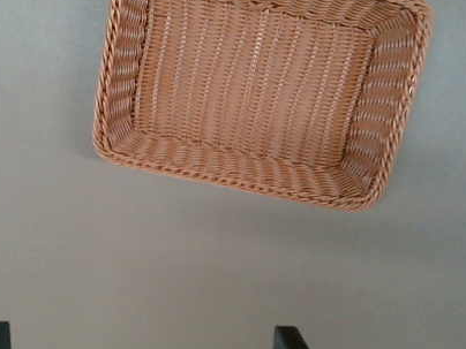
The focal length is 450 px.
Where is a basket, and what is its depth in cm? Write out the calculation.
Location: (263, 77)
Edges: (105, 45), (409, 107)
Size in pixels = sqrt((409 - 105)^2 + (107 - 45)^2) = 310 px
Real size ≈ 34.2 cm
Depth = focal length * real size / size in pixels = 450 * 34.2 / 310 = 49.6 cm
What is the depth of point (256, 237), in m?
0.601
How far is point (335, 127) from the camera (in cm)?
56.0
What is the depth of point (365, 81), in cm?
54.5
